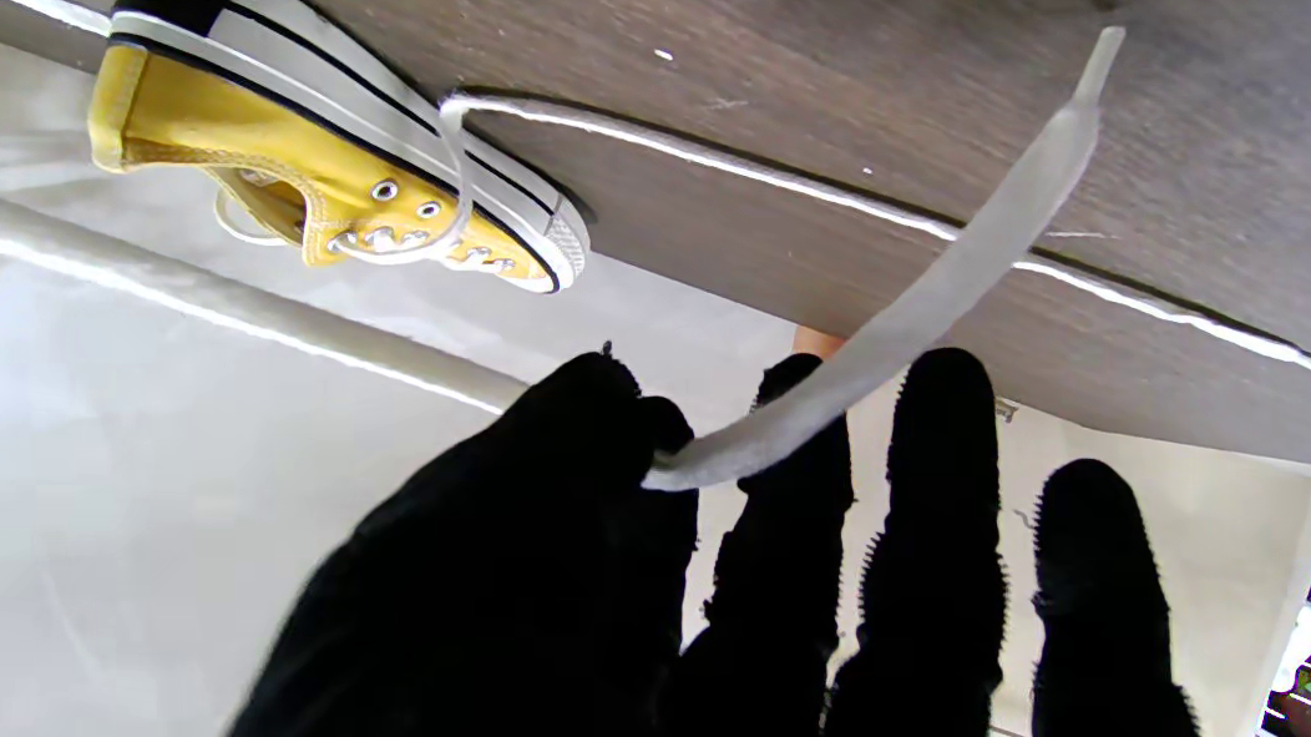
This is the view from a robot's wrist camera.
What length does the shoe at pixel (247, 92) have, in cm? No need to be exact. 19
